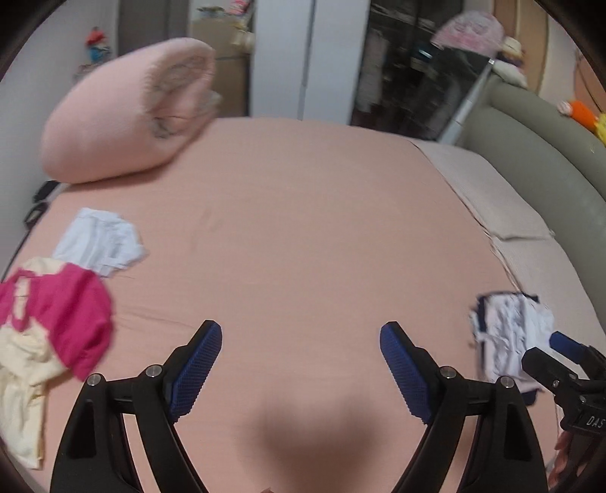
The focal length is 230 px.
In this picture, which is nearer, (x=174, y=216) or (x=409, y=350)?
(x=409, y=350)

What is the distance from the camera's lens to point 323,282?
377 millimetres

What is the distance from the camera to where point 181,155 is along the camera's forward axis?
2.096 feet

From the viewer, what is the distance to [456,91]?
928 millimetres

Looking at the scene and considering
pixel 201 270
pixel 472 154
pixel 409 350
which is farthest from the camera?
pixel 472 154

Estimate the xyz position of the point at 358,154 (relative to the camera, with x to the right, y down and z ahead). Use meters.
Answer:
(0.194, -0.346, 0.706)

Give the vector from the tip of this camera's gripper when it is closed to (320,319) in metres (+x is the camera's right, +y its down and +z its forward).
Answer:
(0.029, 0.055, 0.203)

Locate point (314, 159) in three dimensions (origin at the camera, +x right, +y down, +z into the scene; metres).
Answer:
(0.042, -0.294, 0.649)

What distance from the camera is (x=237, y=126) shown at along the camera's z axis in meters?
0.803

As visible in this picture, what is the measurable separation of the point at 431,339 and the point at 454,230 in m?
0.336

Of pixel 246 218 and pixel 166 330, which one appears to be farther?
pixel 246 218

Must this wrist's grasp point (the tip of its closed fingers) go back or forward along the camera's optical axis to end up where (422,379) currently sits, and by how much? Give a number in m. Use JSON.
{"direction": "back", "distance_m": 0.059}

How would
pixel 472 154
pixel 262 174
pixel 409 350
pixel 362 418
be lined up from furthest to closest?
pixel 472 154, pixel 262 174, pixel 362 418, pixel 409 350

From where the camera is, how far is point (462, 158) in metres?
0.772

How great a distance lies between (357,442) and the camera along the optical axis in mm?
218

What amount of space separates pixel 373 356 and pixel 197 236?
1.225ft

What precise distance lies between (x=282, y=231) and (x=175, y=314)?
0.808 feet

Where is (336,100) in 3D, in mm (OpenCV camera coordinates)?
(237, -1057, 1294)

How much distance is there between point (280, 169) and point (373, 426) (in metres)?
0.604

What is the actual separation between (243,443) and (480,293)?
0.507 m

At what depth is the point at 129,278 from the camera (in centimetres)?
34.2

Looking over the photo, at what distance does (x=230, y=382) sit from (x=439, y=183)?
2.622ft

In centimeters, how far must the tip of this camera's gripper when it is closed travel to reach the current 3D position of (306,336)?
19.8

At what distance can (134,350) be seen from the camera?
0.264m

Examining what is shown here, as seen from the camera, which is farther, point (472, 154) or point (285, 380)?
point (472, 154)

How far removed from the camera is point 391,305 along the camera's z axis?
0.356 metres

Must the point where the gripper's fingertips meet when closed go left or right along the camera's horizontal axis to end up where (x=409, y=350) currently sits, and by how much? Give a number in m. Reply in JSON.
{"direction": "right", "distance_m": 0.048}
